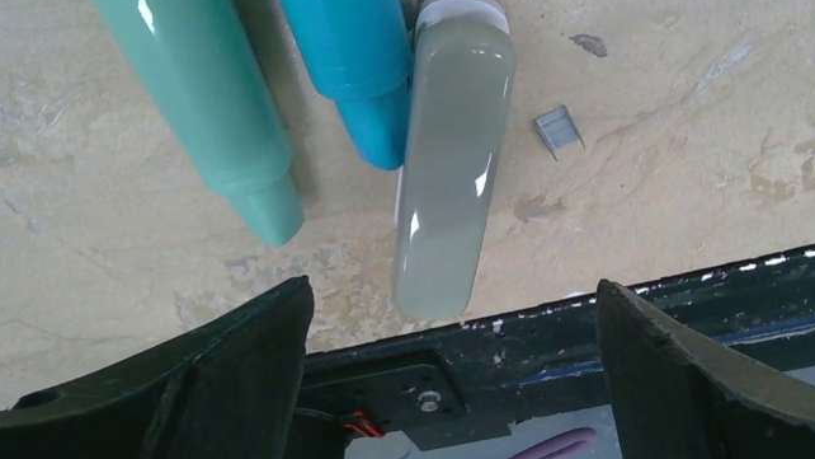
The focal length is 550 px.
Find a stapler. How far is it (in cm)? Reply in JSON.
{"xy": [451, 163], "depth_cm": 16.1}
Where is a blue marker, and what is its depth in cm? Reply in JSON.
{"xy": [331, 5], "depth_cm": 14.0}
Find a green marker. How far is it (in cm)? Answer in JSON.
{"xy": [166, 57], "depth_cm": 14.8}
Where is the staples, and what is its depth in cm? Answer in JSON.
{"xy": [556, 131], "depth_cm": 21.0}
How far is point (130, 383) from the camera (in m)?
0.08
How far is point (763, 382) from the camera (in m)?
0.08
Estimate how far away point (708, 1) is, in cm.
17.8
